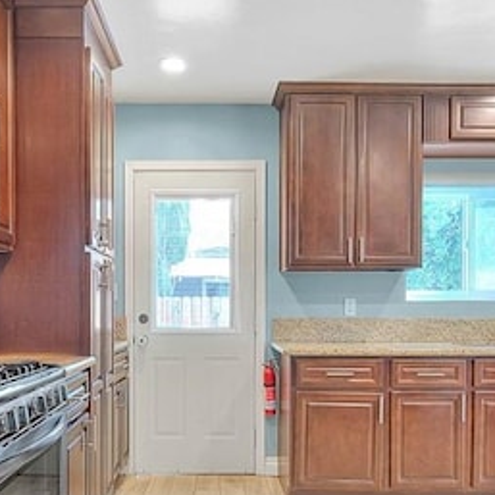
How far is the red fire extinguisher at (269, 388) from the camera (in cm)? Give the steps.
Endpoints: (270, 360), (270, 416)
Real size ≈ 38.0 cm
Size in pixels = 416 - 360 = 56 px
Focal length ≈ 610 px
Depth = focal length × real size / size in pixels = 610 × 38.0 / 56 = 413.9 cm
